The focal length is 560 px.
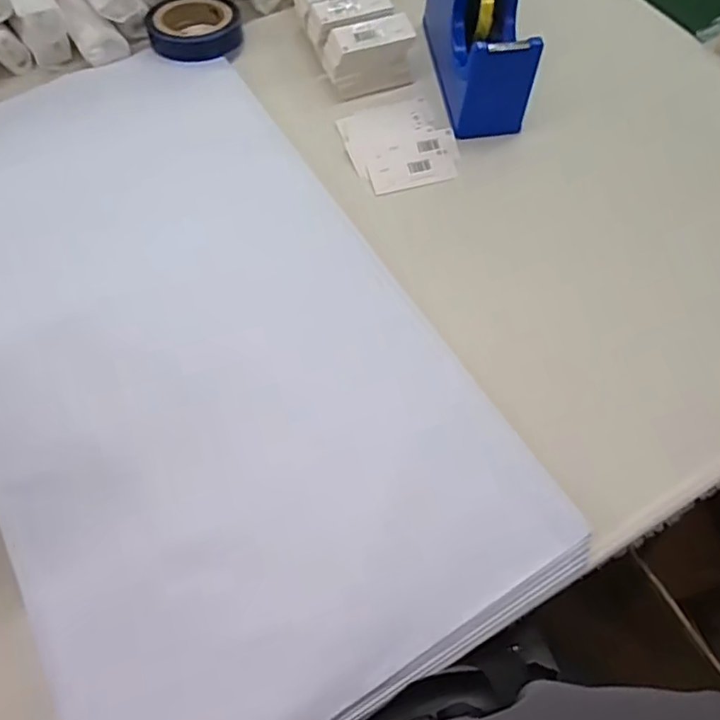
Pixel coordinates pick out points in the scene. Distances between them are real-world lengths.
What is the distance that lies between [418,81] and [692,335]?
0.426 metres

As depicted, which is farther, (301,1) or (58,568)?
(301,1)

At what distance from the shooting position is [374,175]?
0.592m

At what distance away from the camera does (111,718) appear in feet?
1.226

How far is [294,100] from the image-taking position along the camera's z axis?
2.130ft

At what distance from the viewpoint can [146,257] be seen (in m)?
0.531

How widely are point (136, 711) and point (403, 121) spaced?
60.3 cm

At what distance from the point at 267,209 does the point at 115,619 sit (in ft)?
1.271

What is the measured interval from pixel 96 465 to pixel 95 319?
0.434ft

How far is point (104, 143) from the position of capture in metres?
0.594

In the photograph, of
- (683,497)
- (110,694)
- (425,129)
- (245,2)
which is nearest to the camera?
(110,694)

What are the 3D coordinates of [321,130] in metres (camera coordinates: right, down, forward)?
(-0.044, -0.259, 0.627)

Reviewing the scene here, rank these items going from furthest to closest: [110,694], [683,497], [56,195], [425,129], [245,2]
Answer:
[245,2]
[425,129]
[56,195]
[683,497]
[110,694]

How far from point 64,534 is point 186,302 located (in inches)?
8.70

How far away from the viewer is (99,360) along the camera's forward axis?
18.70 inches

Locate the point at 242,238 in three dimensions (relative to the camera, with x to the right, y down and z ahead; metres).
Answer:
(-0.117, -0.122, 0.552)

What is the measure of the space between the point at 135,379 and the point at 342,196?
279mm

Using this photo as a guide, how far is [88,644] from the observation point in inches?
15.35

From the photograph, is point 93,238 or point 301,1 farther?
point 301,1

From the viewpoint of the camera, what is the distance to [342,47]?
0.611 m

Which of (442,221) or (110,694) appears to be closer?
(110,694)

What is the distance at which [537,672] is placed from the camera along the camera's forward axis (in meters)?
0.375

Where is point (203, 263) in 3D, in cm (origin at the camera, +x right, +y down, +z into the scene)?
(-15.2, -9.5, 53.8)
